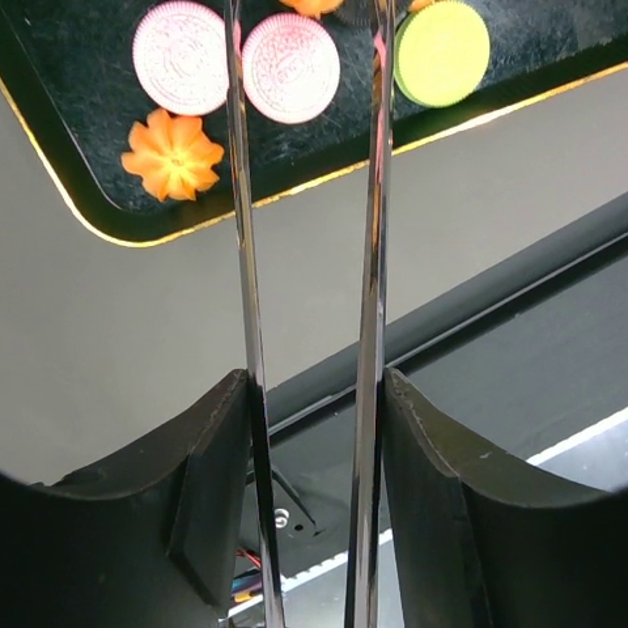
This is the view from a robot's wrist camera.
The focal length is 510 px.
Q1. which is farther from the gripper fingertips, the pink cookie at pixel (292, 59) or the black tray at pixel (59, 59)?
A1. the black tray

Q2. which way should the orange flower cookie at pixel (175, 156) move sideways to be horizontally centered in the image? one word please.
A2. right

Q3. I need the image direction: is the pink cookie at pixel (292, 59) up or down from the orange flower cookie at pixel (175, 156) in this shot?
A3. up

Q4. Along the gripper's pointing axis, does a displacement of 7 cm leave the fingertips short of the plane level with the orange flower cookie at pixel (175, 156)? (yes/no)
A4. yes

